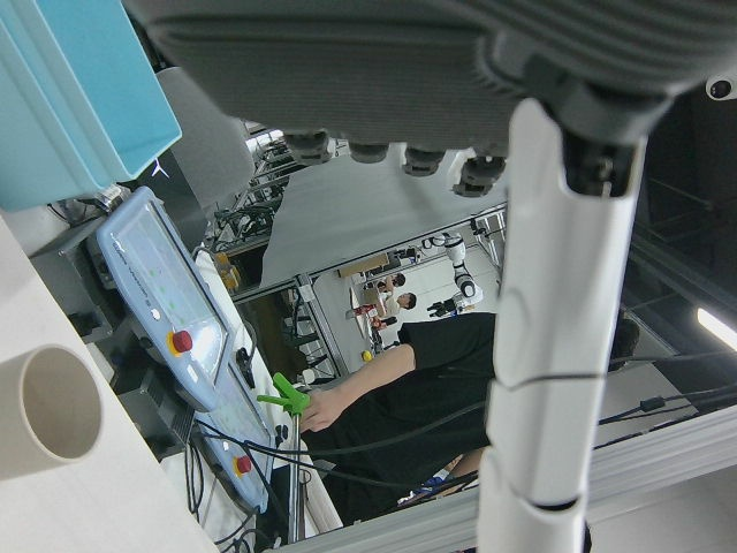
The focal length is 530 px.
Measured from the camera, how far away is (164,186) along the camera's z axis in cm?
107.7

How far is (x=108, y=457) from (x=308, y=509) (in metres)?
0.834

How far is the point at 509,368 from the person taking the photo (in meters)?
0.096

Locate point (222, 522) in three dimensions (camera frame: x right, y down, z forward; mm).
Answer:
(-244, 412, 882)

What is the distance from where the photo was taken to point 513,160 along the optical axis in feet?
0.272

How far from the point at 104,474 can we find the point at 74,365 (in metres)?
0.199

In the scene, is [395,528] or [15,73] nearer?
[15,73]

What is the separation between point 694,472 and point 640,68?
67.0 centimetres

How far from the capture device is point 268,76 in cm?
8.1

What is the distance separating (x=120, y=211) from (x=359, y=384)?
2.865ft

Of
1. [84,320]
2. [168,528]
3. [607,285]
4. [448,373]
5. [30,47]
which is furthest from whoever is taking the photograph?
[448,373]

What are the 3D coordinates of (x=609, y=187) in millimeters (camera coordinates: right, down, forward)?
(34, -12, 75)

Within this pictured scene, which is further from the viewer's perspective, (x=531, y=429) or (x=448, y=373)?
(x=448, y=373)

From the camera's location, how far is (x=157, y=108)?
69.7cm

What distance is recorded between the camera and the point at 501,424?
0.335 ft

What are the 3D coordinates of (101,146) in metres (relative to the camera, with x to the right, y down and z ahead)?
(-0.250, -0.118, 0.495)

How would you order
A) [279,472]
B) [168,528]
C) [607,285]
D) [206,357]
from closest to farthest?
[607,285], [168,528], [206,357], [279,472]

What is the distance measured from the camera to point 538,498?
4.00 inches

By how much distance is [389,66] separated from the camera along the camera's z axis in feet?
0.251

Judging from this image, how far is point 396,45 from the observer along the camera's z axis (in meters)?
0.073

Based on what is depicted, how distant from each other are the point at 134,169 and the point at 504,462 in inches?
21.01

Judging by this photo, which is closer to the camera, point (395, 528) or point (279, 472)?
point (395, 528)

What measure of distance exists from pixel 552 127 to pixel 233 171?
4.688 ft
